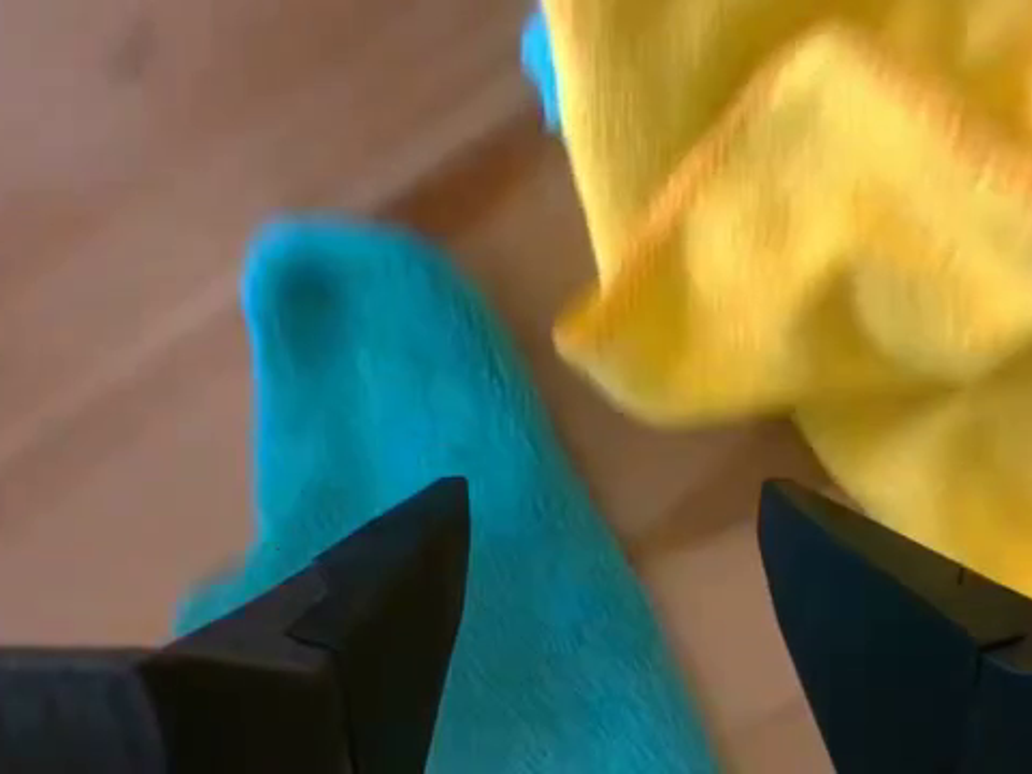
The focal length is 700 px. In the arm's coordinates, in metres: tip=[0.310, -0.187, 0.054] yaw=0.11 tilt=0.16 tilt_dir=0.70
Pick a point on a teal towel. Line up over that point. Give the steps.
Teal towel: pixel (398, 405)
Going straight down, the gripper lands at: (568, 404)
Error right in the image ≈ -0.039 m
Error up in the image ≈ 0.005 m
Image right, in the arm's axes = (cos(yaw), sin(yaw)) = (cos(0.11), sin(0.11)) = (0.994, 0.110)
Image up, in the arm's axes = (-sin(yaw), cos(yaw)) = (-0.110, 0.994)
Move = error right × image right + error up × image up = -0.039 × (0.994, 0.110) + 0.005 × (-0.110, 0.994) = (-0.039, 0.001) m
Target = tip + move = (0.310, -0.187) + (-0.039, 0.001) = (0.271, -0.186) m
Distance to move = √((-0.039)² + 0.001²) = 0.039 m
Already lined up (within 0.02 m)? 0.039 ≥ 0.02, so no
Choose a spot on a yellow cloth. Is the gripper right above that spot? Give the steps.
Yellow cloth: pixel (910, 192)
Going straight down, the gripper lands at: (568, 404)
Error right in the image ≈ 0.051 m
Error up in the image ≈ 0.049 m
Image right, in the arm's axes = (cos(yaw), sin(yaw)) = (cos(0.11), sin(0.11)) = (0.994, 0.110)
Image up, in the arm's axes = (-sin(yaw), cos(yaw)) = (-0.110, 0.994)
Move = error right × image right + error up × image up = 0.051 × (0.994, 0.110) + 0.049 × (-0.110, 0.994) = (0.045, 0.054) m
Target = tip + move = (0.310, -0.187) + (0.045, 0.054) = (0.355, -0.133) m
Distance to move = √(0.045² + 0.054²) = 0.070 m
Lined up (within 0.02 m)? 0.070 ≥ 0.02, so no
